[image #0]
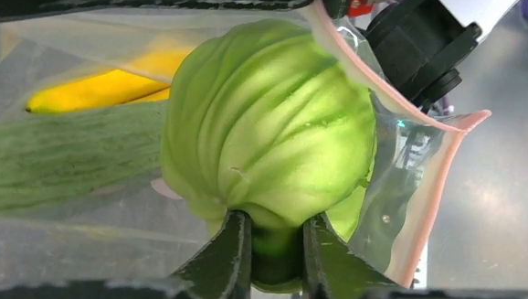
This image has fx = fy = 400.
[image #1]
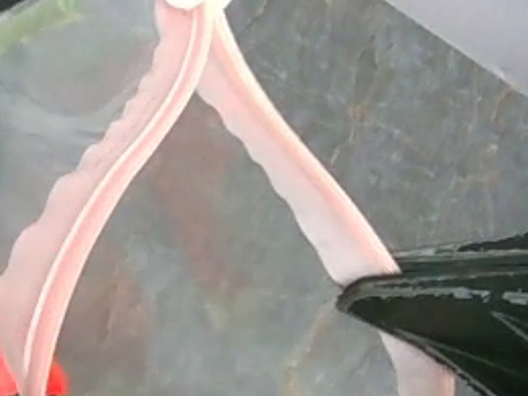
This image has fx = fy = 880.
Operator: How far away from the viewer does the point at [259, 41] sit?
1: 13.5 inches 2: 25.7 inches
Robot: 2: 25.7 inches
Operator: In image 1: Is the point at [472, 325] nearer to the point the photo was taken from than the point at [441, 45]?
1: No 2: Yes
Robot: 2: Yes
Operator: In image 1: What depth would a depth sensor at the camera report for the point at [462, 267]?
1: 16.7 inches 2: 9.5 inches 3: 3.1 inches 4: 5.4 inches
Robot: 2: 9.5 inches
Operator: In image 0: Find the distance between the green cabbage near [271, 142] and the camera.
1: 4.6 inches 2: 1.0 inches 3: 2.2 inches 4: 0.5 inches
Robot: 1: 4.6 inches
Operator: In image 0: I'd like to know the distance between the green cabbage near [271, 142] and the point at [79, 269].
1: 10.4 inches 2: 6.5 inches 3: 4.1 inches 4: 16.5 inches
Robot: 1: 10.4 inches
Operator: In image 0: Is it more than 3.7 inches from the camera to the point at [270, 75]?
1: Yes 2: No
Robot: 1: Yes
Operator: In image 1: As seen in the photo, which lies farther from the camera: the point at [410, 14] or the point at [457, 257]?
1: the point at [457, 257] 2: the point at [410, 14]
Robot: 2: the point at [410, 14]
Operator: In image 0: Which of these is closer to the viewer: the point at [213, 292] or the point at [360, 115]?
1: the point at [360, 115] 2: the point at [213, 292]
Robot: 2: the point at [213, 292]
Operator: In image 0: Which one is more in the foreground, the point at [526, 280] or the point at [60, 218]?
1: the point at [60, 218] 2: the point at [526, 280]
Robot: 1: the point at [60, 218]
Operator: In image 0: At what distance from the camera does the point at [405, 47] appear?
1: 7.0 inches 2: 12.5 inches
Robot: 2: 12.5 inches
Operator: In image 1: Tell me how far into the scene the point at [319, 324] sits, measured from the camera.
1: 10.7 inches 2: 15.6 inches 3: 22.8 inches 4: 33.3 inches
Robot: 1: 10.7 inches
